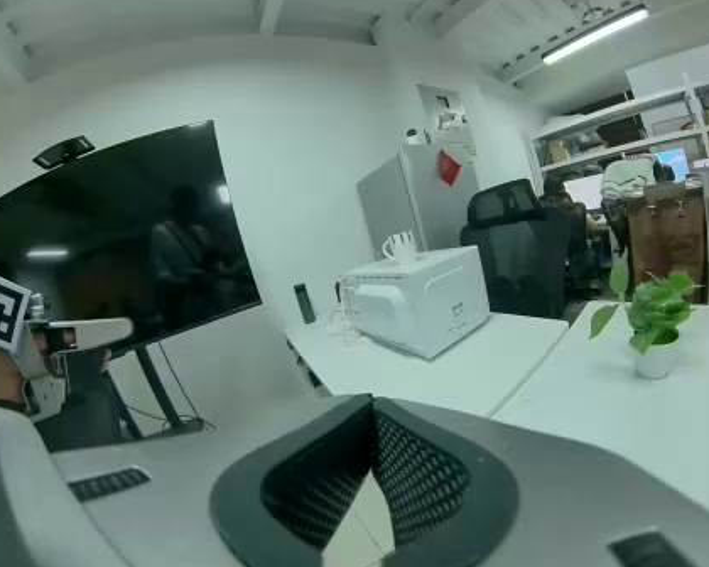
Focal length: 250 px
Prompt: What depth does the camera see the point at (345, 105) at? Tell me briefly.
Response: The point at (345, 105) sits 1.55 m from the camera.

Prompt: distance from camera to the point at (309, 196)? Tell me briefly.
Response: In camera coordinates, the point at (309, 196) has a depth of 1.49 m.

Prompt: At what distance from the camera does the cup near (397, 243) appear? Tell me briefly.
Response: The distance between the lens and the cup near (397, 243) is 0.73 m.

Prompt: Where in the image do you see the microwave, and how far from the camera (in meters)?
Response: (419, 297), 0.63 m

